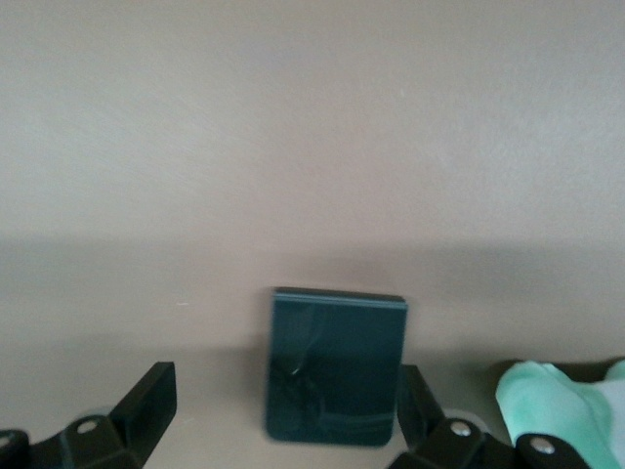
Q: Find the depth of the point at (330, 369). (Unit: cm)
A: Roughly 20.9 cm from the viewpoint.
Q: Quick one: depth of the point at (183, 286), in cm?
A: I'd estimate 20.9 cm.
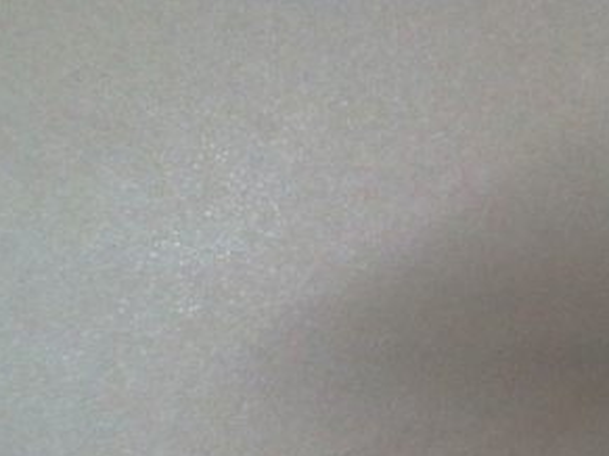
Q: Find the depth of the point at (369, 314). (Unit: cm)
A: Roughly 15.9 cm from the viewpoint.
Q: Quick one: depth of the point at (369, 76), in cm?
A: I'd estimate 16.1 cm.
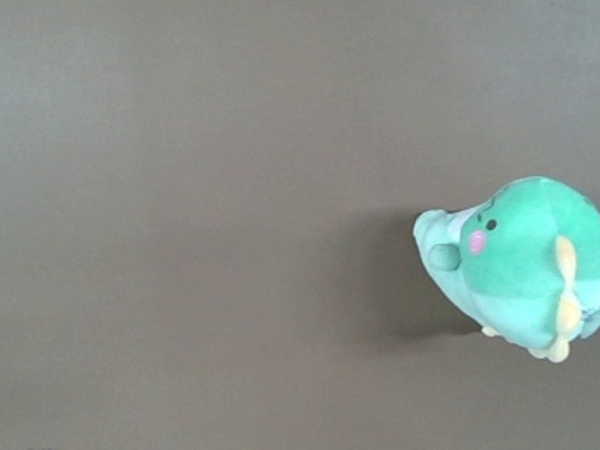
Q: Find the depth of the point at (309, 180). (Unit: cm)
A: Roughly 57.5 cm from the viewpoint.
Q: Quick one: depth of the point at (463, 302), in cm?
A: I'd estimate 53.1 cm.
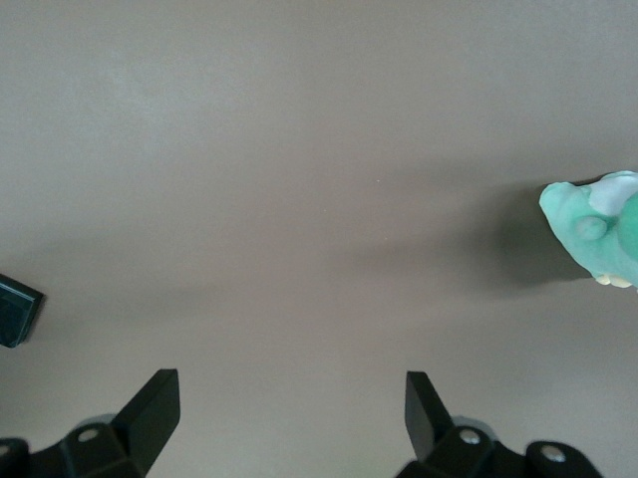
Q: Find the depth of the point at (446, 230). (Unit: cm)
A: Roughly 45.3 cm from the viewpoint.
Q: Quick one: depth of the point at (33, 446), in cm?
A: I'd estimate 55.9 cm.
